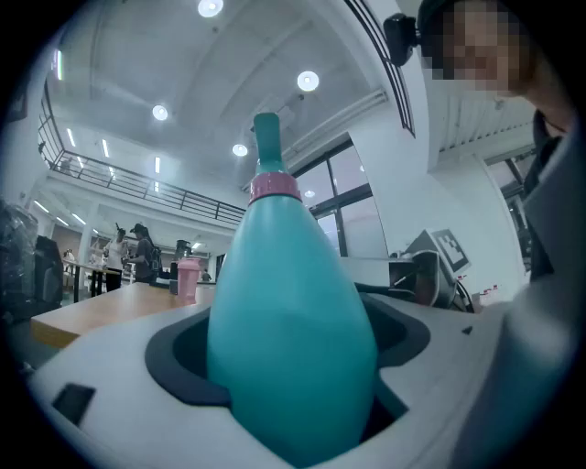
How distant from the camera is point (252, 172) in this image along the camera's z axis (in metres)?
4.81

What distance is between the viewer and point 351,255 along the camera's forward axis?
2.21 metres

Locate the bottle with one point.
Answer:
(291, 339)
